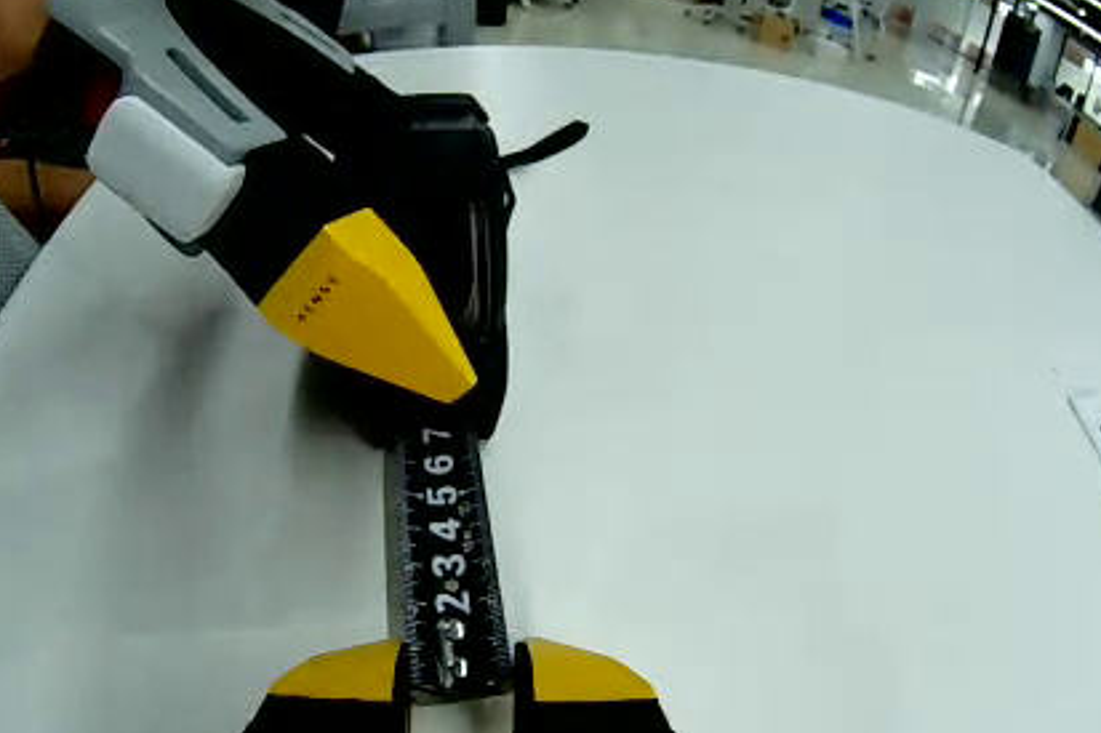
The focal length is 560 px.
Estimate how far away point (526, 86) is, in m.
0.380
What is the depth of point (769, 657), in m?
0.121
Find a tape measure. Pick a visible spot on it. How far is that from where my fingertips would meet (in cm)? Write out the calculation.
Where the fingertips would meet: at (485, 622), depth ≈ 12.5 cm
Tape measure: at (438, 505), depth ≈ 13.6 cm
Ahead = object depth − fingertip depth = 13.6 − 12.5 = 1.1 cm
Right of the fingertips ≈ -1.1 cm
Down from the fingertips ≈ -2.7 cm
Straight-line distance = √(ahead² + right² + down²) = √(1.1² + (-1.1)² + (-2.7)²) = 3.1 cm
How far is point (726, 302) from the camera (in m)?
0.217
